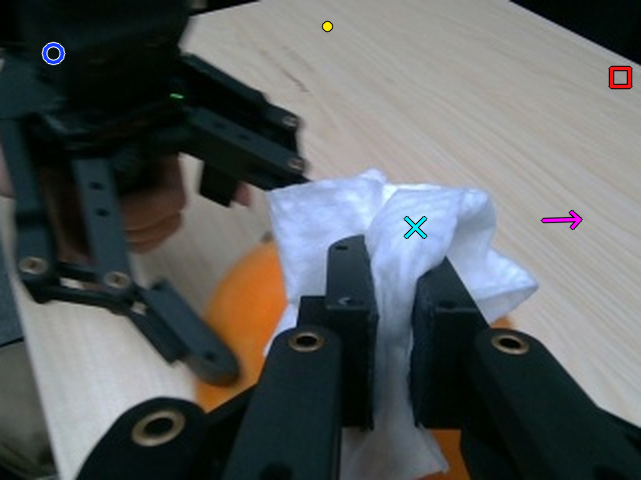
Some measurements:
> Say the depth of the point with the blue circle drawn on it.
13.5 centimetres
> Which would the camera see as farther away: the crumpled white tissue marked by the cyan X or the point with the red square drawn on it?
The point with the red square drawn on it
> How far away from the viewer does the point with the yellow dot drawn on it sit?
49.4 centimetres
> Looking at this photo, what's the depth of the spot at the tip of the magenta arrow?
30.8 centimetres
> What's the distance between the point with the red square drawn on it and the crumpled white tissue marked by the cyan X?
48.4 centimetres
